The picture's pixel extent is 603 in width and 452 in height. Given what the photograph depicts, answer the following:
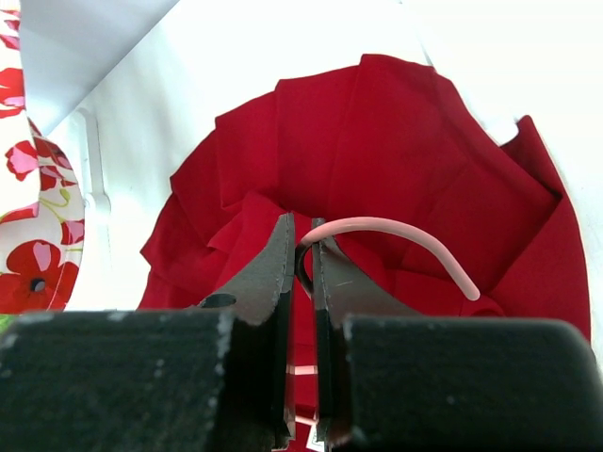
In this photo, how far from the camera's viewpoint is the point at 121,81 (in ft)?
2.087

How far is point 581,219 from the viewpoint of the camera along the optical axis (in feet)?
0.845

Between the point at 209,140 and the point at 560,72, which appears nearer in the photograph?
the point at 560,72

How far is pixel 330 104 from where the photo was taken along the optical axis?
14.35 inches

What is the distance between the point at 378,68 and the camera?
1.092ft

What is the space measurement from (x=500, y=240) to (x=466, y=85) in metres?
0.141

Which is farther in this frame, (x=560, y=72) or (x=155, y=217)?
(x=155, y=217)

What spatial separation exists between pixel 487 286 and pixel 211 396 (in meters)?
0.278

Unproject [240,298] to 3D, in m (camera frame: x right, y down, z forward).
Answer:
(-0.012, 0.018, 0.074)

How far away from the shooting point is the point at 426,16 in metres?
0.346

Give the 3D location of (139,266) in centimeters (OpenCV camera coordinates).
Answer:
(-22.5, 8.3, 52.7)

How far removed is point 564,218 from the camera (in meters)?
0.239

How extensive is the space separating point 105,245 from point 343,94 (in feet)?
1.445

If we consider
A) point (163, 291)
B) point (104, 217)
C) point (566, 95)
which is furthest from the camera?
point (104, 217)

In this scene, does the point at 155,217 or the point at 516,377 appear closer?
the point at 516,377

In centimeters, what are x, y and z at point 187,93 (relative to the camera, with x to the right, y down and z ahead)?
(-15.4, -16.0, 52.7)

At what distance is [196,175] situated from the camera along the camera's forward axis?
0.470 meters

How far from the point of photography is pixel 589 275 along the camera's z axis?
248 mm

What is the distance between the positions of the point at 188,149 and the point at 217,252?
16.5 centimetres

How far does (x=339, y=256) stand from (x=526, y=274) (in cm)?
20.1

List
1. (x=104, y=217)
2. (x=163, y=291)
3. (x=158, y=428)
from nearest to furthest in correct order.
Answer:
(x=158, y=428) < (x=163, y=291) < (x=104, y=217)

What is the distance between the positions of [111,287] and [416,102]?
495 mm

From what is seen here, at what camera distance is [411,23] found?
350 mm
